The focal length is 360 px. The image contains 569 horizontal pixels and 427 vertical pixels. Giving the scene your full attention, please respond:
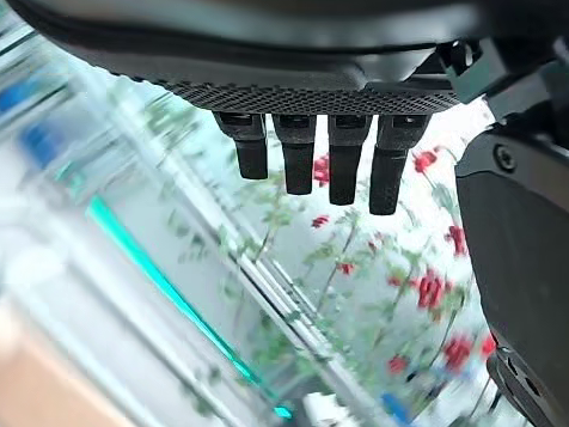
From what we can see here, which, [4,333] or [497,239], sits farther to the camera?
[4,333]

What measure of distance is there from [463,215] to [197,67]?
0.227ft

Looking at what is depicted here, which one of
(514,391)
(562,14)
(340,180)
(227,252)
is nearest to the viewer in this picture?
(562,14)

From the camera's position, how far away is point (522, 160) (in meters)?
0.06

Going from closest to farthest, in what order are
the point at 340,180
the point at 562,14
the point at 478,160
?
the point at 562,14 → the point at 478,160 → the point at 340,180

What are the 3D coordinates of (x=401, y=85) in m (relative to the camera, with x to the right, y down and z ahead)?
(0.025, -0.027, 0.076)

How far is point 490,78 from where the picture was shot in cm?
5.9

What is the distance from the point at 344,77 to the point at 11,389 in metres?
0.36

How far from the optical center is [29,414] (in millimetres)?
300

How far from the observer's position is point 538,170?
6.1 cm

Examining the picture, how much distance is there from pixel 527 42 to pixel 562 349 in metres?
0.08

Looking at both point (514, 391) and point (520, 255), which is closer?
point (520, 255)

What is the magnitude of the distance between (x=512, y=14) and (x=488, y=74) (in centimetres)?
1.1

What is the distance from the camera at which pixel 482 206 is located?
0.08 metres

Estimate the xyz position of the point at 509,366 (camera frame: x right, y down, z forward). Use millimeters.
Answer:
(68, 46, 104)

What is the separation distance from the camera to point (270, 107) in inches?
3.54

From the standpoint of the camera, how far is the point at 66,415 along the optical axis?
308mm

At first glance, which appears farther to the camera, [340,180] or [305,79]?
[340,180]

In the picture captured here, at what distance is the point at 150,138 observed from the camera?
704 millimetres

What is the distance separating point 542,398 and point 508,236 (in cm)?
6.9

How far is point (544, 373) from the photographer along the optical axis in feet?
0.32

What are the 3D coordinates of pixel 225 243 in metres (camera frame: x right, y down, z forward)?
(-0.112, 0.056, 0.707)

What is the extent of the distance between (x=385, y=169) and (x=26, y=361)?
1.028 ft
